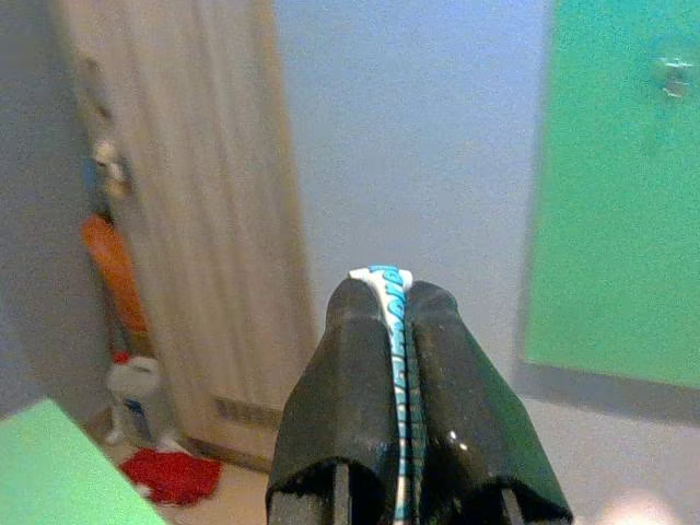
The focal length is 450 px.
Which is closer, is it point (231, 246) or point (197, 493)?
point (231, 246)

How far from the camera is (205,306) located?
832 millimetres

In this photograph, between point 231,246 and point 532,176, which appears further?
point 231,246

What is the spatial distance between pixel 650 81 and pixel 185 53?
600mm

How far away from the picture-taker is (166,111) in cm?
71.0

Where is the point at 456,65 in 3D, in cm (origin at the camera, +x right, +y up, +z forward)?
(8.9, 16.7, 37.8)

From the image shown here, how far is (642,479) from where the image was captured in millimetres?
464

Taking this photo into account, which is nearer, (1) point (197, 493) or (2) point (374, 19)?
(2) point (374, 19)

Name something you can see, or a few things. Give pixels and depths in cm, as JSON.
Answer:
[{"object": "red cloth", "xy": [171, 476], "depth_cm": 94.5}, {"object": "white bottle", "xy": [137, 395], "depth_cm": 94.7}, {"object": "wooden door", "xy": [186, 218], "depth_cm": 77.6}]

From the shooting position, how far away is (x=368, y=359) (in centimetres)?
6.6

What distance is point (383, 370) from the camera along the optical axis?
6.5cm

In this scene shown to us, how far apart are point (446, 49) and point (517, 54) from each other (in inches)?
2.29

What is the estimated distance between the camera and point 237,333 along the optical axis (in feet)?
2.718

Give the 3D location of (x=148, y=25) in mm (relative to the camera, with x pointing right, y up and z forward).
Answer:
(-307, 356, 668)

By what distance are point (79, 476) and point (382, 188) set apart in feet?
1.302

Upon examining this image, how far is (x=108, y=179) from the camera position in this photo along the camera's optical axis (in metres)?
0.777

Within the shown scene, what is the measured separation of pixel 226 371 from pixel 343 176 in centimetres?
55.8

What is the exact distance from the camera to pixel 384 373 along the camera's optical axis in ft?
0.212
